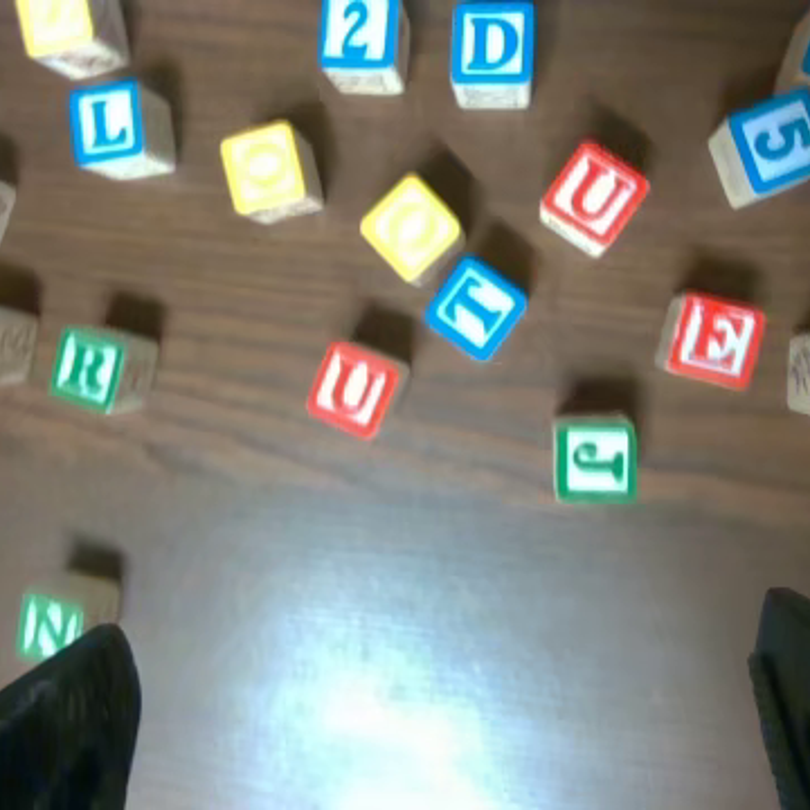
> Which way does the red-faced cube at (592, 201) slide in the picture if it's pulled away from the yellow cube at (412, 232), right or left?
right
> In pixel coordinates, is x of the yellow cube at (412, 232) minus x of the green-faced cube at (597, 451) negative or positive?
negative
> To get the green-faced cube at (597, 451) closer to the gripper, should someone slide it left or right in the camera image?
left
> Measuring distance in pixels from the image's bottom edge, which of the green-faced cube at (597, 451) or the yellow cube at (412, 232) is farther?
the yellow cube
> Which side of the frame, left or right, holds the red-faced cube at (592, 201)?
right
